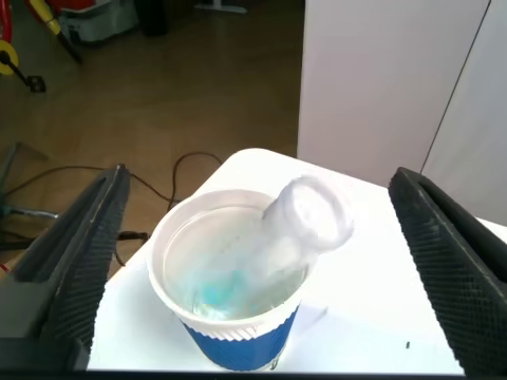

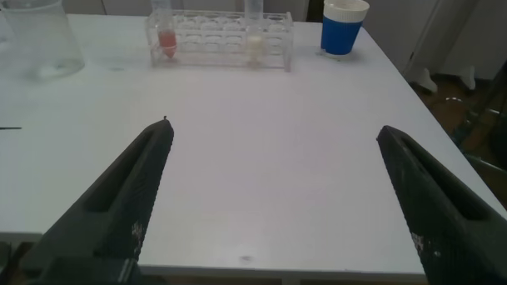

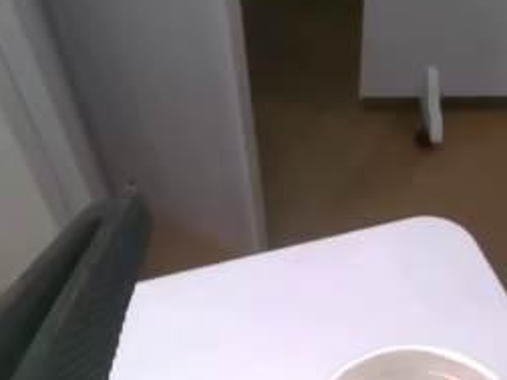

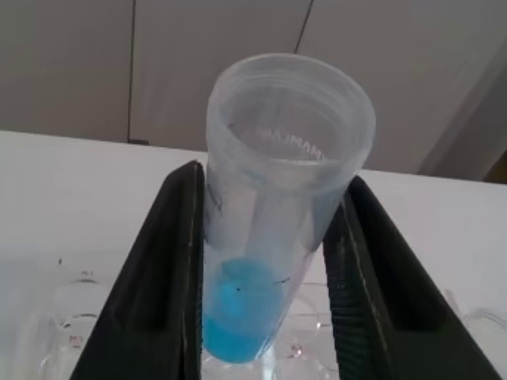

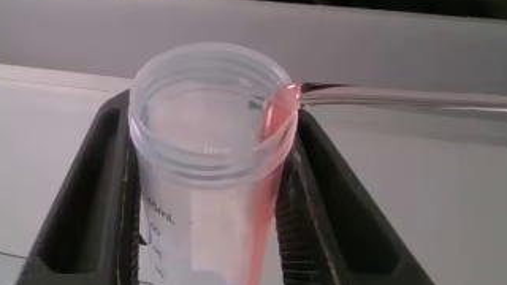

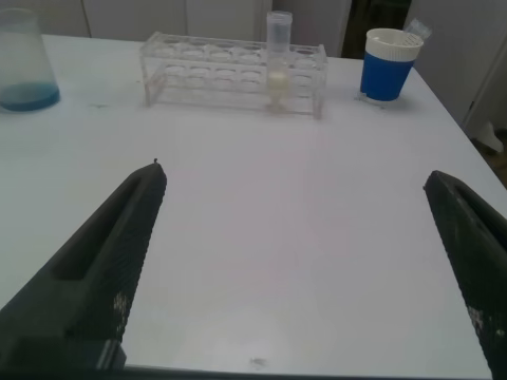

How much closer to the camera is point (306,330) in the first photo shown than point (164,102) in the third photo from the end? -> 40.7 inches
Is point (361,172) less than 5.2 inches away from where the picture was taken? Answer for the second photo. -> no
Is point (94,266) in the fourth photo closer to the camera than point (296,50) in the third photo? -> yes
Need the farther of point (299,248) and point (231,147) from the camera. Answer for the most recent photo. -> point (231,147)
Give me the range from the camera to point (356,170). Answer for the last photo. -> 15.0 inches
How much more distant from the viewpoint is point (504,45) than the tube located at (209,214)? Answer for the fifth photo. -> 36.4 inches
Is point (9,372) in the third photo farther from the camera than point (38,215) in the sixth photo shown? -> no
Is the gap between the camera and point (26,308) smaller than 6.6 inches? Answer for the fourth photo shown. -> no
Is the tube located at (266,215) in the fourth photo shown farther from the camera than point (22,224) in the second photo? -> no
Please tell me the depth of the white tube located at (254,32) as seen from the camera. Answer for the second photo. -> 17.7 inches
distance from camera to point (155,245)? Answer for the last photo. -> 11.4 inches
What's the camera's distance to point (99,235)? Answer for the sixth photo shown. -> 3.4 inches
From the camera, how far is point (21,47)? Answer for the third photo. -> 30.3 inches
